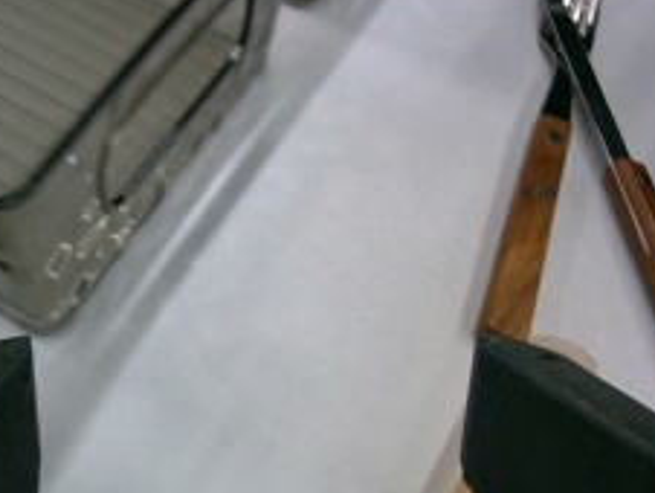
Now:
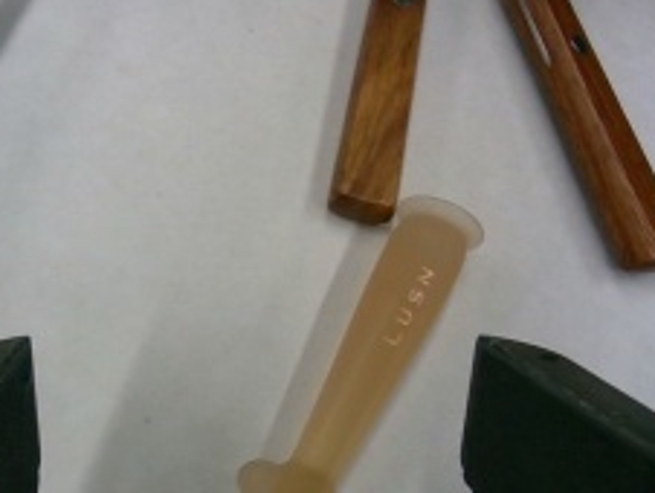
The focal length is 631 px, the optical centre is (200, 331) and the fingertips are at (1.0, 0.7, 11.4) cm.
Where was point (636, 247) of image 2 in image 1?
out of view
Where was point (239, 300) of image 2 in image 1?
[405, 391]
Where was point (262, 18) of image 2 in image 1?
[432, 192]
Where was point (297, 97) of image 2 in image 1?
[454, 251]
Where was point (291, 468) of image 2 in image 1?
out of view
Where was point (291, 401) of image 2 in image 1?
[439, 471]
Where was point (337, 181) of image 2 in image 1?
[485, 316]
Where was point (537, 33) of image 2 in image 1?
[640, 231]
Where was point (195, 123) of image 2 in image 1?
[380, 259]
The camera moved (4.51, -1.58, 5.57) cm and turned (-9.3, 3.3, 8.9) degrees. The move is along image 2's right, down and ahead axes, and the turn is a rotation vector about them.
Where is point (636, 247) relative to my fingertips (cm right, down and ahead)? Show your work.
Match in image 1: out of view, so can't triangulate
Depth by eye ≈ 15.3 cm
Right of the camera = (x − centre x) × depth / focal length = (636 − 200) × 15.3 / 631 = 10.6 cm
Down from the camera = (y − centre y) × depth / focal length = (247 − 331) × 15.3 / 631 = -2.0 cm
Offset = (right, down, depth) − fingertips = (10.6, -2.0, 15.3) − (1.0, 0.7, 11.4) = (9.6, -2.7, 3.9) cm
Would closing now pinch that exact spot? no
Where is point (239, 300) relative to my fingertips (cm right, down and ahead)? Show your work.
Match in image 1: (405, 391)
Lens distortion: small
Without the rotation = (405, 391) rotated by (9.3, -3.3, -8.9) degrees = (365, 259)
Disparity in x = 365 − 239 = 126 px
Pixels from centre = 365 − 200 = 165 px
Depth = (focal length × move right − pixels from centre × move ahead) / disparity = (631 × 4.51 − 165 × 5.57) / 126 = (2845.81 − 919.05) / 126 = 1926.76 / 126 = 15.3 cm
Right of the camera = (x − centre x) × depth / focal length = (239 − 200) × 15.3 / 631 = 0.9 cm
Down from the camera = (y − centre y) × depth / focal length = (300 − 331) × 15.3 / 631 = -0.8 cm
Offset = (right, down, depth) − fingertips = (0.9, -0.8, 15.3) − (1.0, 0.7, 11.4) = (-0.1, -1.5, 3.9) cm
Would closing now pinch that exact spot? no
